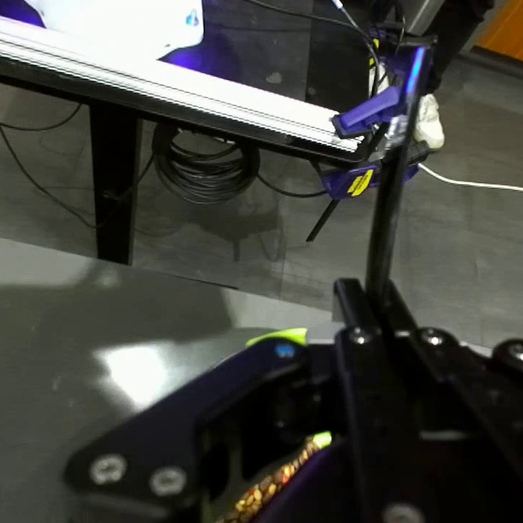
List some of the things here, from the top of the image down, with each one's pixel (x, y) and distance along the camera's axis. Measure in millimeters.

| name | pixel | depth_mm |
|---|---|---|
| purple clamp | [381, 108] | 515 |
| coiled black cable | [221, 176] | 754 |
| purple clamp | [340, 185] | 633 |

